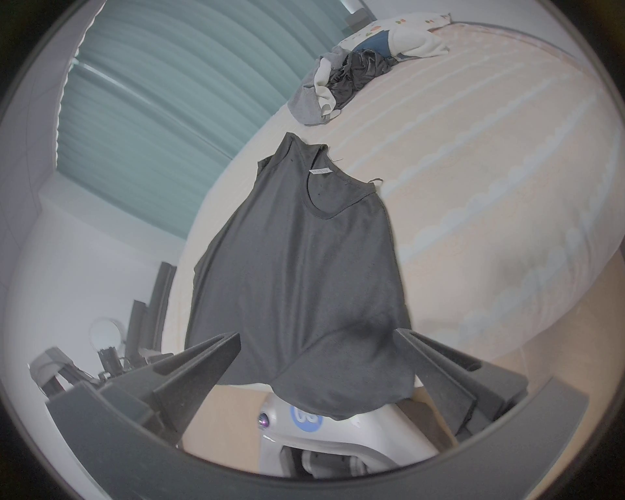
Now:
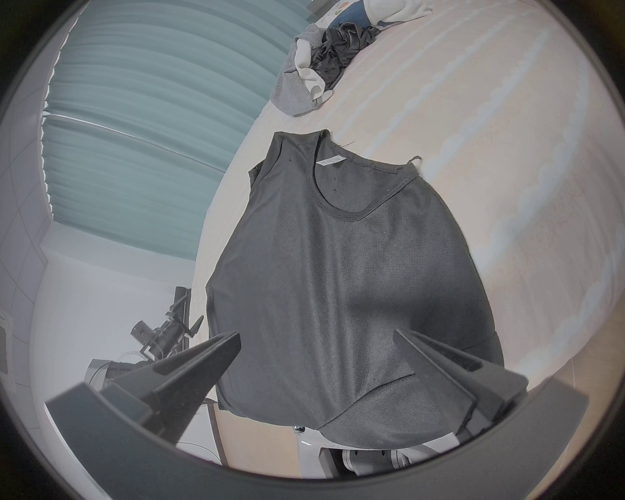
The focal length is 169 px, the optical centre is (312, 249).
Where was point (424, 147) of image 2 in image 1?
[387, 172]
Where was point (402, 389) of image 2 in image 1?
[334, 341]
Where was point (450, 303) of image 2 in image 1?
[375, 280]
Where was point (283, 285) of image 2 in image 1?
[265, 263]
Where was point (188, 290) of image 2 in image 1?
[174, 267]
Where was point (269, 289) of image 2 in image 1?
[253, 265]
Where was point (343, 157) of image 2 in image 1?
[330, 170]
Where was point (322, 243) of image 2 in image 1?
[301, 232]
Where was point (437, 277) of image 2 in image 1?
[370, 262]
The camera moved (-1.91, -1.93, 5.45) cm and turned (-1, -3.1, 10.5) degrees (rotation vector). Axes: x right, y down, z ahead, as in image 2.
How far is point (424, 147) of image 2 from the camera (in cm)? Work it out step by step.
Match in image 1: (387, 172)
Lens distortion: too large to triangulate
Estimated depth ≈ 12.2 cm
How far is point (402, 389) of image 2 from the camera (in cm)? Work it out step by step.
Match in image 1: (334, 341)
Lens distortion: too large to triangulate
Estimated depth ≈ 8.6 cm
